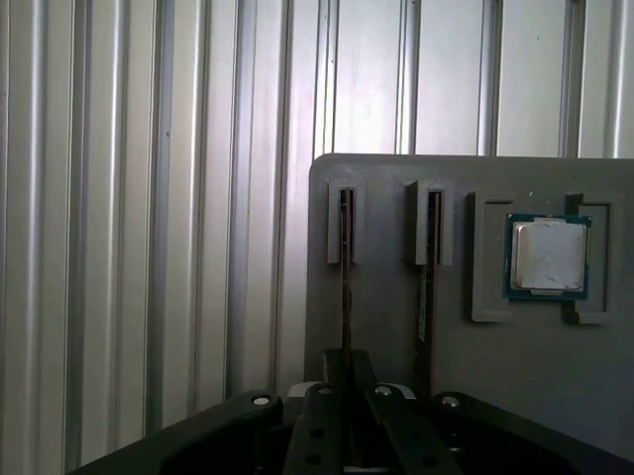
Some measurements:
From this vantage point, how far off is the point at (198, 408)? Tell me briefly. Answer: About 19.1 centimetres.
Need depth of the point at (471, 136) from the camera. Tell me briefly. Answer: Close to 18.5 centimetres.
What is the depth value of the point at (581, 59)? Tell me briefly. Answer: 18.5 centimetres.
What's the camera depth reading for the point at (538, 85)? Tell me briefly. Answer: Roughly 18.5 centimetres.
